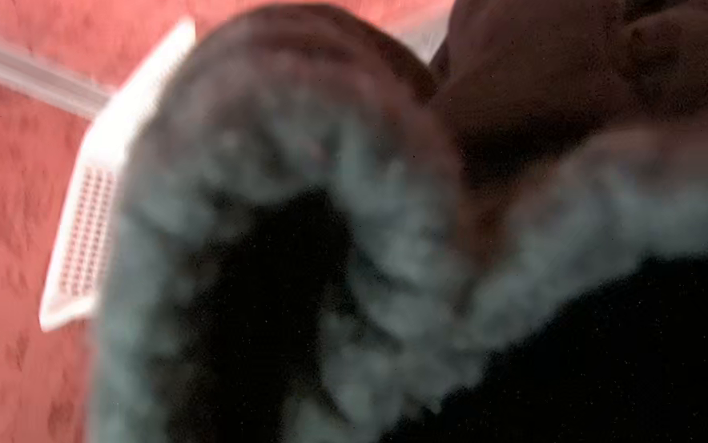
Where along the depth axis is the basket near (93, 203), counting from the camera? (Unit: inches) 29.5
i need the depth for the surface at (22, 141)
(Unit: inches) 29.1
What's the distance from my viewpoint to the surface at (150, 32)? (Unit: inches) 23.5
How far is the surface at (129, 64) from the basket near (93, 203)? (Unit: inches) 7.6
